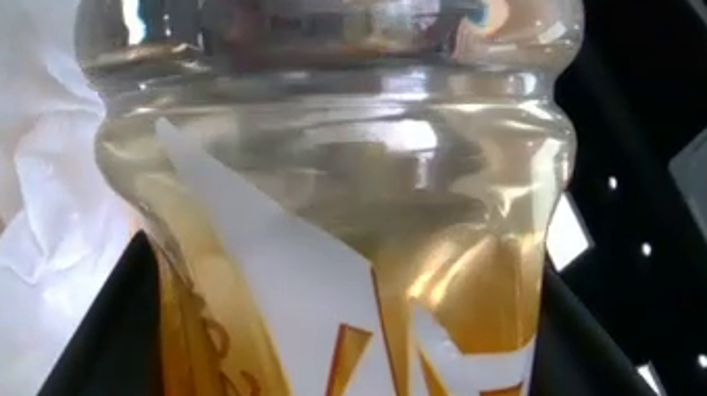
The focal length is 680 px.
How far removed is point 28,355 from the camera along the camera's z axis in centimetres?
32.4

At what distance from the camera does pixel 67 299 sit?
37.3 centimetres

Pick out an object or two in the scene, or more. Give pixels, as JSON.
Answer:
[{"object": "bottle", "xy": [345, 288]}]

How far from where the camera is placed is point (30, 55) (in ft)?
1.217

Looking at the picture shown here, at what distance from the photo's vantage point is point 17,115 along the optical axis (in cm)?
39.5
